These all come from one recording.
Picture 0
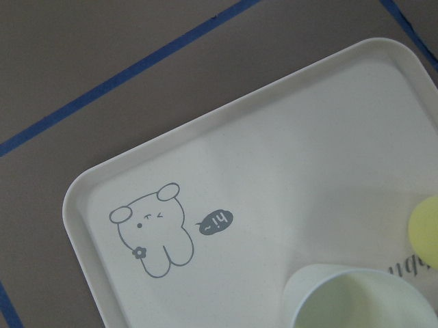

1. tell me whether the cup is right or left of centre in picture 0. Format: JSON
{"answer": "right"}
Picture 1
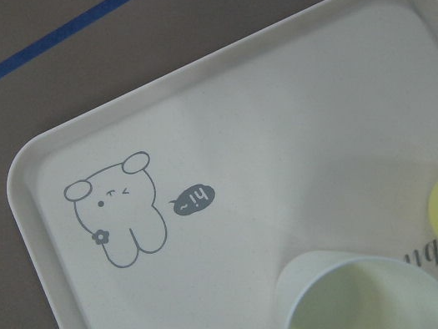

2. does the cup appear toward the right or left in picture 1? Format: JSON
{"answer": "right"}
